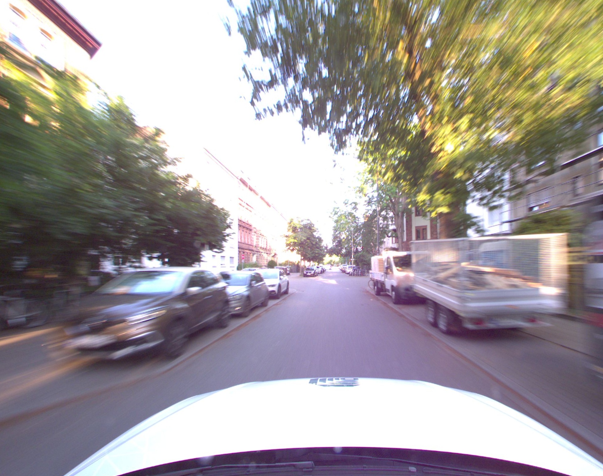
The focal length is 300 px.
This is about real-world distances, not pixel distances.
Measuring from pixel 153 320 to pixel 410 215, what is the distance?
4828 centimetres

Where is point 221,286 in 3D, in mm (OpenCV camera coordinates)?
(-1927, 1206, 7626)

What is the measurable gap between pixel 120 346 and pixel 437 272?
250 inches

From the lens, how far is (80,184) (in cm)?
892

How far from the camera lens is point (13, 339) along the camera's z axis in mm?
6824

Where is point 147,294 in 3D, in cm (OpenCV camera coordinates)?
(-262, 99, 545)

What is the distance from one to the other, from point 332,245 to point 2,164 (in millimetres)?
70051

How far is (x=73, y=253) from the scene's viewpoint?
10583 mm

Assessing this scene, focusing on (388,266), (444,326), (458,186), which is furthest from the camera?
(388,266)

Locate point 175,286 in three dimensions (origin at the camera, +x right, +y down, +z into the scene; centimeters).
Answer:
(-255, 101, 642)

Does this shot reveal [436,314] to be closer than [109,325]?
No

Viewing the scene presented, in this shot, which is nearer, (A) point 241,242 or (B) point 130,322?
(B) point 130,322

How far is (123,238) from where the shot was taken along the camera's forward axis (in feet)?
39.3

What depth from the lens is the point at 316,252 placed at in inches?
2452

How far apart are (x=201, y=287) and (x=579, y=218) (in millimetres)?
6503

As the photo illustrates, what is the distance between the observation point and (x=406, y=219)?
48.9 m

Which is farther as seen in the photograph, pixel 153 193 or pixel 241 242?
pixel 241 242

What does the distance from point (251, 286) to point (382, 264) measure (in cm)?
671

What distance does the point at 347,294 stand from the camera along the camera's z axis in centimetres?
1601

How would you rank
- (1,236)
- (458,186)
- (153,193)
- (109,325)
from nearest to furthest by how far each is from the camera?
1. (109,325)
2. (458,186)
3. (1,236)
4. (153,193)

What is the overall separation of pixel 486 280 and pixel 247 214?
49.9m

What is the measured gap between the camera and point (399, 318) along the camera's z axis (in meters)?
8.38

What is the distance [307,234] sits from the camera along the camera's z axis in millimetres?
46136
